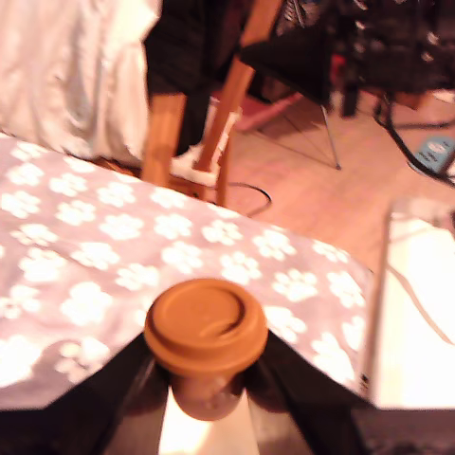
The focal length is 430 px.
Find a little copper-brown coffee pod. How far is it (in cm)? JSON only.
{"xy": [206, 331], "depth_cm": 10.2}
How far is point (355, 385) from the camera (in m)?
0.282
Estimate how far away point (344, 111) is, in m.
0.285
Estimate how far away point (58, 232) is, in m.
0.355
